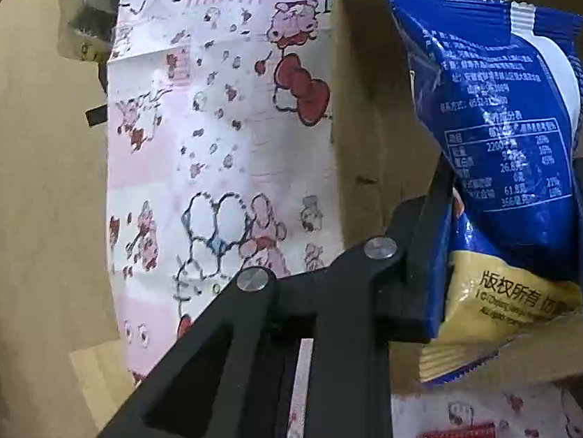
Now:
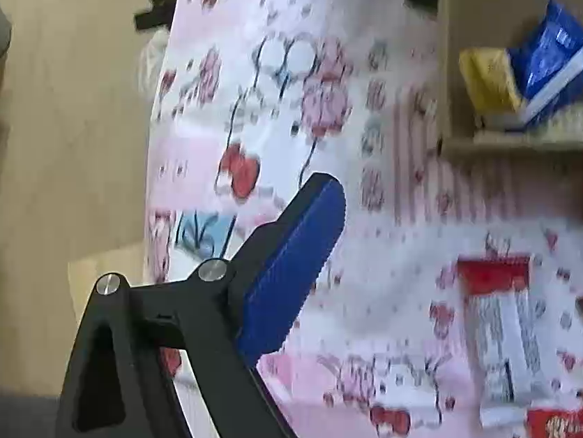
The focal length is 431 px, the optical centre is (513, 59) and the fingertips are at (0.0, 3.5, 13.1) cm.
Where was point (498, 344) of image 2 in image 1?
out of view
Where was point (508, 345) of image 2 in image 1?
out of view
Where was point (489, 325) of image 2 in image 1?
out of view
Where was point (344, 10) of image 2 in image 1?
[268, 156]
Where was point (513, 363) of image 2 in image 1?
out of view
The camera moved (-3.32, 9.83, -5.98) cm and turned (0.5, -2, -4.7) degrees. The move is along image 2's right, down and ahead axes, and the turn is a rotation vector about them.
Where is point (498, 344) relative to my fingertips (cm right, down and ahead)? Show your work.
Same point in image 1: out of view, so can't triangulate
Depth ≈ 20.6 cm
Right of the camera ≈ -0.9 cm
Down from the camera ≈ 16.2 cm
From the fingertips = (right, down, depth) − fingertips = (-0.9, 16.2, 20.6) − (0.0, 3.5, 13.1) = (-0.9, 12.7, 7.5) cm
If I closed now, would that point be between the fingertips? no
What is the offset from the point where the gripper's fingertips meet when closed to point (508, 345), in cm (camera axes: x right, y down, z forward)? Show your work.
Same point in image 1: out of view, so can't triangulate
Depth ≈ 20.7 cm
Right of the camera ≈ -0.3 cm
Down from the camera ≈ 16.4 cm
From the fingertips = (right, down, depth) − fingertips = (-0.3, 16.4, 20.7) − (0.0, 3.5, 13.1) = (-0.3, 12.9, 7.6) cm
If I closed now, would that point be between the fingertips? no
